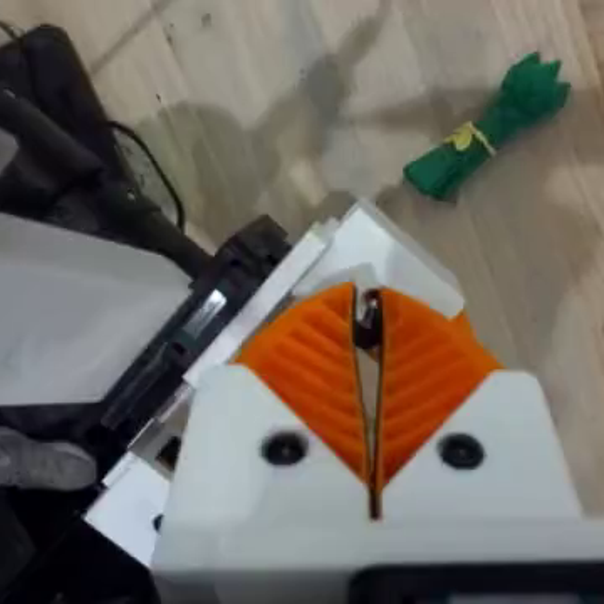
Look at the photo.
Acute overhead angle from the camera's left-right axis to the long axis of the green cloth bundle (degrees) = 45
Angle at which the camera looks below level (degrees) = 68
